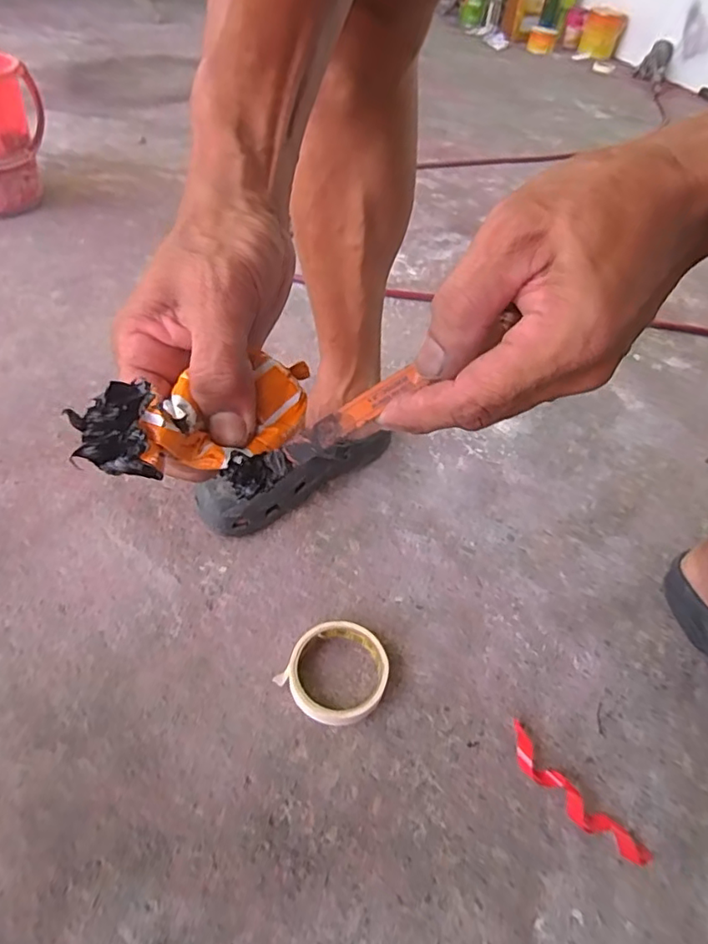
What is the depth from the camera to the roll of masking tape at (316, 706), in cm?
51.6
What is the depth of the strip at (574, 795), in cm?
46.4
